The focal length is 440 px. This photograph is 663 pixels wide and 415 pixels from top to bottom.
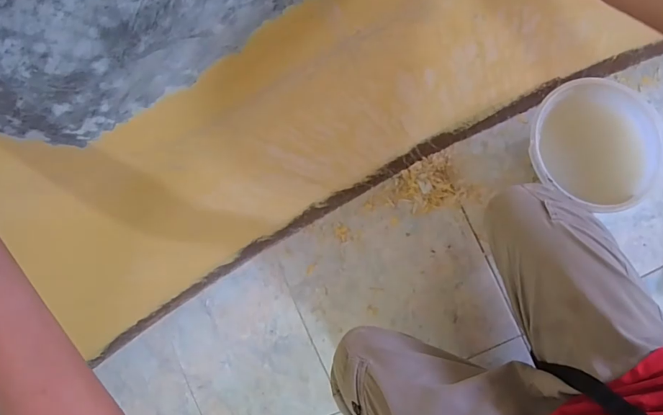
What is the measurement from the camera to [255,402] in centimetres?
97.1

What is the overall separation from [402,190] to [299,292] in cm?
30.7

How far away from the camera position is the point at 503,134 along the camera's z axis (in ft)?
2.670

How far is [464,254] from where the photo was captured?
2.654ft

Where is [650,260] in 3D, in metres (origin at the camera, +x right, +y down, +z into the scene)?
(0.585, 0.081, 0.664)

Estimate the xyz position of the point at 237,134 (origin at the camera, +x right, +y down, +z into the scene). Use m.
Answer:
(-0.107, -0.082, 0.487)

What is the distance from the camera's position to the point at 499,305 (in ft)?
2.541

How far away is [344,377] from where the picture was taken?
2.098 feet

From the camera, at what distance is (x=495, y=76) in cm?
60.2

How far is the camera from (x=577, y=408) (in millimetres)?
406

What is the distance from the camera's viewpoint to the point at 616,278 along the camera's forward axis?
0.440m

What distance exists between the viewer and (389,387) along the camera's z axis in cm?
56.9

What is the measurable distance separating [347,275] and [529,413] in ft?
1.571

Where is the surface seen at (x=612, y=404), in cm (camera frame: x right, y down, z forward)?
(29.9, 21.0, 37.4)
